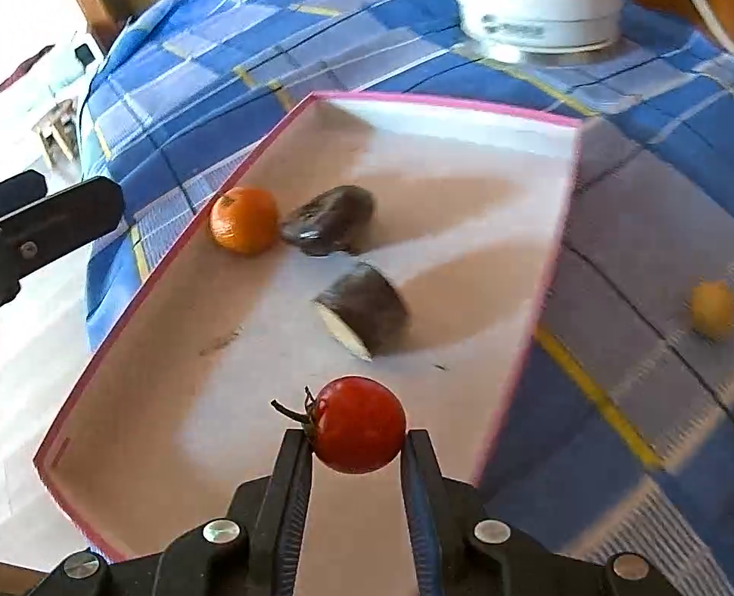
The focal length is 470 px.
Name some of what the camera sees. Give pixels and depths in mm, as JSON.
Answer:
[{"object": "pink-rimmed tray", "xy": [445, 105], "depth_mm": 273}, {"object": "red tomato", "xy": [362, 424], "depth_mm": 113}]

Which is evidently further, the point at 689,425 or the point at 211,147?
the point at 211,147

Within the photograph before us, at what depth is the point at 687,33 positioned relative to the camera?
33.9cm

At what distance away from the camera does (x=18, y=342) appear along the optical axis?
1.125 metres

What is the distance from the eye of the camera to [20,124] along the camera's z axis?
1.652 m

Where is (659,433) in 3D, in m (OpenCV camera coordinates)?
(0.125, 0.056, 0.163)

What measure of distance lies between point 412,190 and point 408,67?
0.172 meters

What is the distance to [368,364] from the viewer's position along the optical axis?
0.683 ft

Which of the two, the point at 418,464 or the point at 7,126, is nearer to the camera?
the point at 418,464

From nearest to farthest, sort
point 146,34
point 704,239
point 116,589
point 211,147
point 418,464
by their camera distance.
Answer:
point 116,589
point 418,464
point 704,239
point 211,147
point 146,34

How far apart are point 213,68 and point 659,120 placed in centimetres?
47.6

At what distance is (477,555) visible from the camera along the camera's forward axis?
73 millimetres

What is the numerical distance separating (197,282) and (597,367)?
21.6 centimetres

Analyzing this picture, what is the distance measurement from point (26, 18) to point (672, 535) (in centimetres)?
300.4

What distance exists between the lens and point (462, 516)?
0.277 feet

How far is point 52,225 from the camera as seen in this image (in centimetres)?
11.1

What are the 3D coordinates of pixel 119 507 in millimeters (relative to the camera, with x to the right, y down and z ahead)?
(-121, 102, 188)

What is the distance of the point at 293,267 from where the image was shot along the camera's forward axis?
25.4cm
